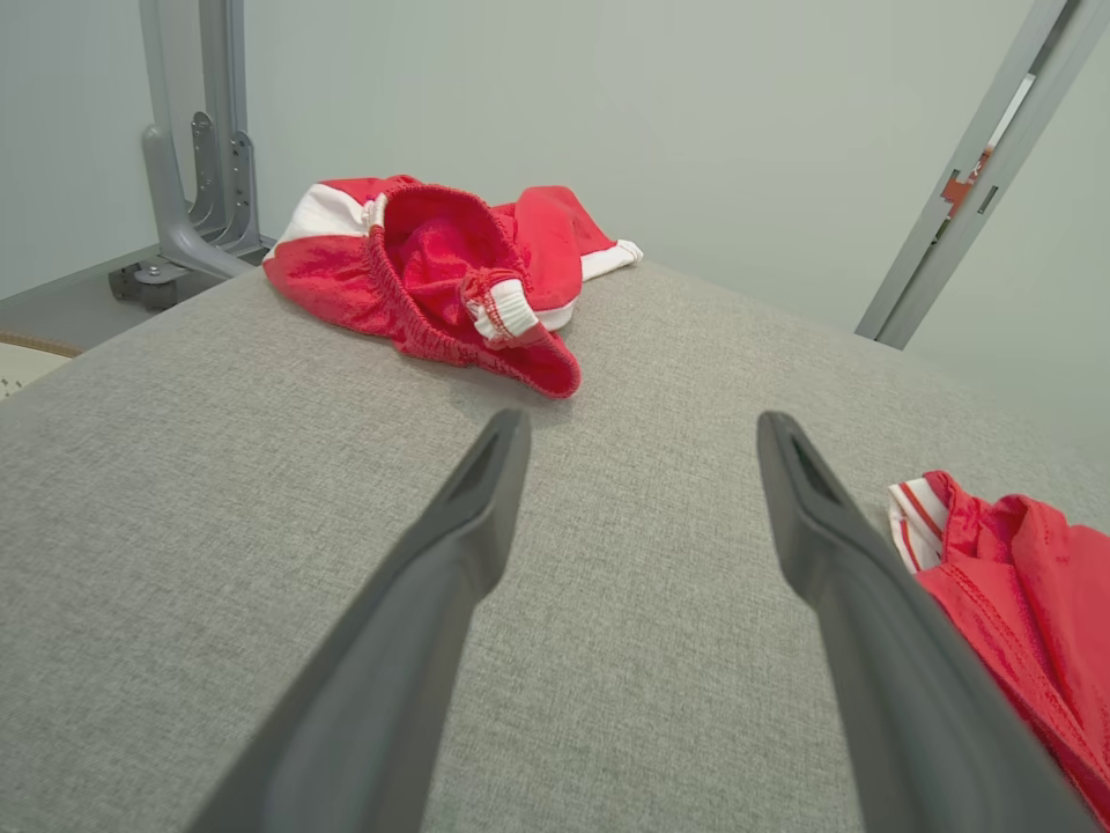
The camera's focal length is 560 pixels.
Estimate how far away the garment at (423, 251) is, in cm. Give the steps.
Actual size ≈ 16.2 cm
Opposite edges: (294, 213), (576, 298)
Apparent size = √((576 - 294)² + (298 - 213)²) = 295 px
Depth = focal length · actual size / apparent size = 560 · 16.2 / 295 = 30.8 cm
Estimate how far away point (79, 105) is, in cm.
64.4
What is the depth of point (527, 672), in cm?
18.8
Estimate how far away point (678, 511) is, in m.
0.25
